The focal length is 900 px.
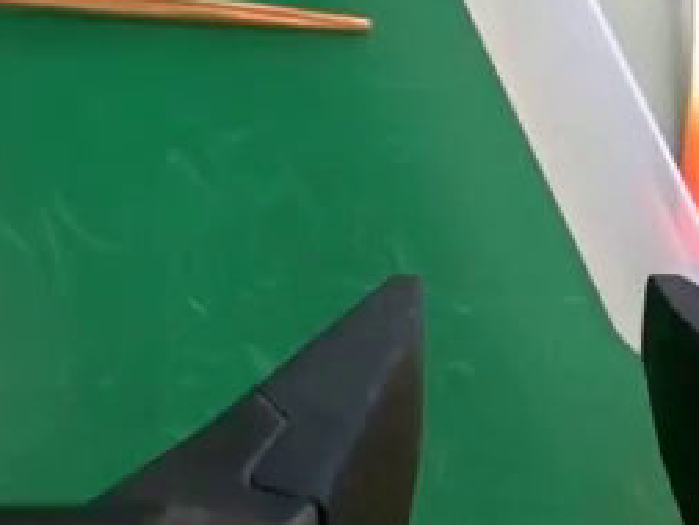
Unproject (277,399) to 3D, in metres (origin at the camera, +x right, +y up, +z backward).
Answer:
(-0.005, -0.011, -0.075)

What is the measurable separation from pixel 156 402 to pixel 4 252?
0.052 m

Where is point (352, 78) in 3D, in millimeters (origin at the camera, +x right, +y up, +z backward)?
(1, 54, -260)

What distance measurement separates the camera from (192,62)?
9.89 inches

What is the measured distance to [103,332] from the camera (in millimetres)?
232

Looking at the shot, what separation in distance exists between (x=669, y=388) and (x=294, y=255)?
15.9 cm

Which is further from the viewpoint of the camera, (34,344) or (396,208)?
(396,208)

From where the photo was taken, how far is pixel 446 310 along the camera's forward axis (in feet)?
0.825

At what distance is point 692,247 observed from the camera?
202 mm

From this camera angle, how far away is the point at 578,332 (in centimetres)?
25.8

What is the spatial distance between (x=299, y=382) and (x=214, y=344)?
0.162 m

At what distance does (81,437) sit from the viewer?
22.6cm

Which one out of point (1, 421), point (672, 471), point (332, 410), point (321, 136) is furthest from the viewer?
point (321, 136)

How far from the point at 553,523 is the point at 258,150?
5.08 inches

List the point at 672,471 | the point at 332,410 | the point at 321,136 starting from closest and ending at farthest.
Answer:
1. the point at 332,410
2. the point at 672,471
3. the point at 321,136

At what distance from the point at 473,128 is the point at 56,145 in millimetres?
115

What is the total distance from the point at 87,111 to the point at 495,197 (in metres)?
0.115

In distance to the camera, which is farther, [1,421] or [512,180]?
[512,180]

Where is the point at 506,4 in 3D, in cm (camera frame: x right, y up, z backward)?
(4.4, 7.3, -24.5)

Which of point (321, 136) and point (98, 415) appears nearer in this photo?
point (98, 415)

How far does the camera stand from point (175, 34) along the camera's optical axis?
25.2 cm

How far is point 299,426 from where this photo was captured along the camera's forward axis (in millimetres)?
70

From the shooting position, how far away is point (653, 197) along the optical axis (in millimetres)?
210
